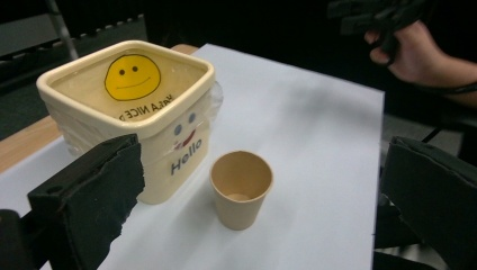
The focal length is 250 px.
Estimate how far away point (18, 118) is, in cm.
142.5
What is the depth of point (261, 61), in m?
0.680
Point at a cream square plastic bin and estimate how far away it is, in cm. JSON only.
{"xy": [126, 113], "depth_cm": 39.4}
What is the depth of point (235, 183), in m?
0.338
